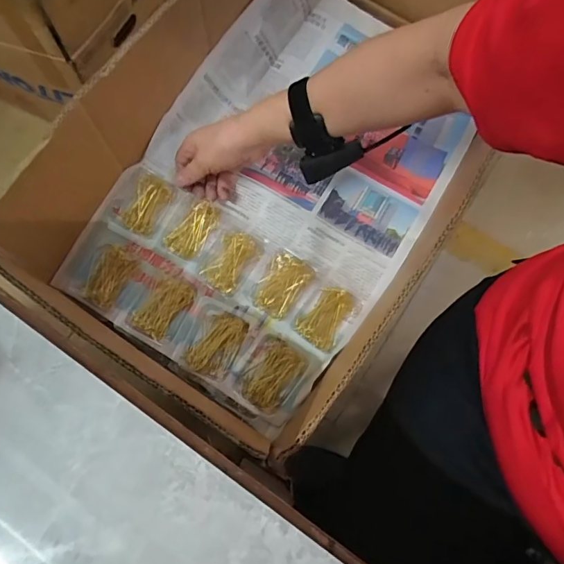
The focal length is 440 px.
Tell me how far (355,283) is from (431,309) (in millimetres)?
655

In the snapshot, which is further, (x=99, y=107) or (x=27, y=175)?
(x=99, y=107)

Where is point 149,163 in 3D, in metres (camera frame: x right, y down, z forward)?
(-0.169, -0.152, 0.567)

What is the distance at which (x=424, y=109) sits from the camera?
0.389 meters

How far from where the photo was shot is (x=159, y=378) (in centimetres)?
47.5

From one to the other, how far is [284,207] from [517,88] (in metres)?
0.334

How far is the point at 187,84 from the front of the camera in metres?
0.561

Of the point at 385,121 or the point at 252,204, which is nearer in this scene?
the point at 385,121

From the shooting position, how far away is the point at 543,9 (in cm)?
22.2

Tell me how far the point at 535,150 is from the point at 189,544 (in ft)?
0.979

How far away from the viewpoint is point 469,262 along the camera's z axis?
3.752 ft

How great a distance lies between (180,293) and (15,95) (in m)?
0.945

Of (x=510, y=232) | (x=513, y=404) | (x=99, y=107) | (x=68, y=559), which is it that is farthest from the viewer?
(x=510, y=232)

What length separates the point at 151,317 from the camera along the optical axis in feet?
1.664

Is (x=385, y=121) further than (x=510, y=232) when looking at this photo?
No

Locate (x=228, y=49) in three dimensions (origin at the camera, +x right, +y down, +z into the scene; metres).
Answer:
(-0.070, -0.303, 0.579)

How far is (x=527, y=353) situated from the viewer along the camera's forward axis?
38.8 cm

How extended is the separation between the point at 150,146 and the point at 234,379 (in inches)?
12.28

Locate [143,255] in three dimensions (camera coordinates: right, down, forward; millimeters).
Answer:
(-170, -33, 546)

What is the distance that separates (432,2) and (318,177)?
33.7cm

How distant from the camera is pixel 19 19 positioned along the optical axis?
0.807 m

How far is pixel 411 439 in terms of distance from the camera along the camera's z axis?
45.7 centimetres

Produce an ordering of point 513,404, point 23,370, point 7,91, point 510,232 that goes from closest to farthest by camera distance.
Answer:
point 23,370 < point 513,404 < point 7,91 < point 510,232
